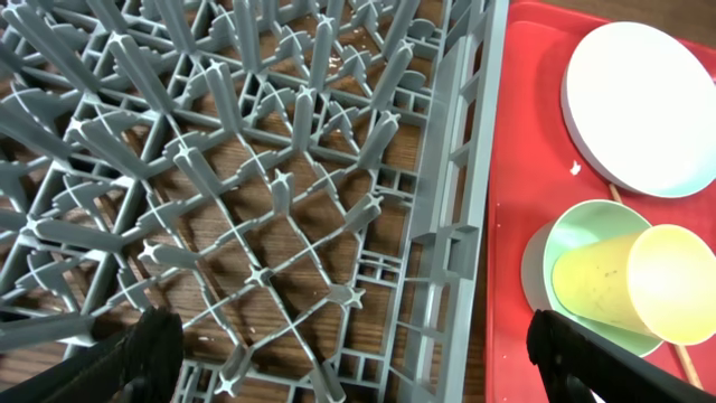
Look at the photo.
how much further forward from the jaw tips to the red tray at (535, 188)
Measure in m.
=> 0.231 m.
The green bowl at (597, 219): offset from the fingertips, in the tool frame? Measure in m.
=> Right 0.199 m, down 0.072 m and forward 0.192 m.
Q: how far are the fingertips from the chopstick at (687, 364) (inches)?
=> 15.0 in.
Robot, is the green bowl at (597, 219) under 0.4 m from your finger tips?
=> Yes.
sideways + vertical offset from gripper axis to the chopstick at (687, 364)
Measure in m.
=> Right 0.291 m and down 0.196 m.
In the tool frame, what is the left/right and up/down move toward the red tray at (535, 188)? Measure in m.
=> Right 0.161 m and down 0.061 m.
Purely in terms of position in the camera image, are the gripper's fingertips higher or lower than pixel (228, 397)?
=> Higher.
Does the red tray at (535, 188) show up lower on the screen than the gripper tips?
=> No.
